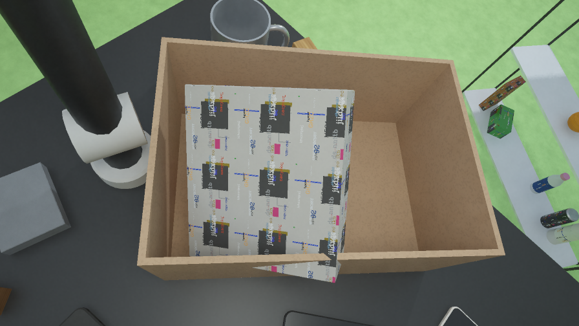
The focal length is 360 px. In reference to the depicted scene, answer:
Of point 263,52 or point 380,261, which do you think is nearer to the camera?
point 380,261

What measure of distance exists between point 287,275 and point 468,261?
0.761 feet

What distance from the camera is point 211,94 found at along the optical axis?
0.360 m

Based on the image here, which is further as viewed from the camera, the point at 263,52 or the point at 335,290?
the point at 335,290

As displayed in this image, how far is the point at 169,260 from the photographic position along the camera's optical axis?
33.1 cm

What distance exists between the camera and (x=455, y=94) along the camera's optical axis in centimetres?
47.1

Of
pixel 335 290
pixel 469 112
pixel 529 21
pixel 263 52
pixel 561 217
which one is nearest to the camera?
pixel 263 52

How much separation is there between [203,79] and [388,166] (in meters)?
0.327

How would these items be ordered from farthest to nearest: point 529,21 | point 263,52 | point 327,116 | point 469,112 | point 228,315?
point 529,21
point 469,112
point 228,315
point 263,52
point 327,116

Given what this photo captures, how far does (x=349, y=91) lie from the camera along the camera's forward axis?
1.106 feet

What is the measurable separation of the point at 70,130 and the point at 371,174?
1.404ft

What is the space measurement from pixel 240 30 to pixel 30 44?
1.230 feet

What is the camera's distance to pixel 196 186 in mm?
386

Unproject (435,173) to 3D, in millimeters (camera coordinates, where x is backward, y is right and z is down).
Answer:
(-514, 209, 15)

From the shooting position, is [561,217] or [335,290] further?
[561,217]

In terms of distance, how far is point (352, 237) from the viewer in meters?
0.544

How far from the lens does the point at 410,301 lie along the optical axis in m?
0.525

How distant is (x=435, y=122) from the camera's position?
51.5cm

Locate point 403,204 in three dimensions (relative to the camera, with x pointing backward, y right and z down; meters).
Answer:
(-0.580, 0.184, 0.066)

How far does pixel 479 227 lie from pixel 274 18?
0.505m

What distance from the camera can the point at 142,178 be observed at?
0.504 meters

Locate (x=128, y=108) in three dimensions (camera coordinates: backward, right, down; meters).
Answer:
(-0.412, -0.184, -0.063)

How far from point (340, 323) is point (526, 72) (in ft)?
4.428
